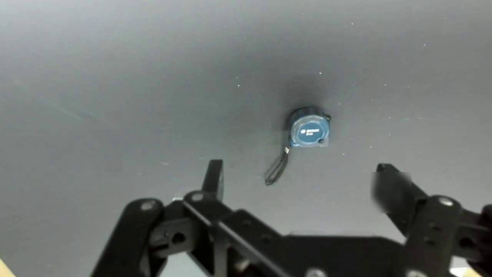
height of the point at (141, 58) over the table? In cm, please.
0.0 cm

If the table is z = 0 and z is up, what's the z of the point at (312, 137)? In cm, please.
3.4 cm

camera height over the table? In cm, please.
40.8 cm

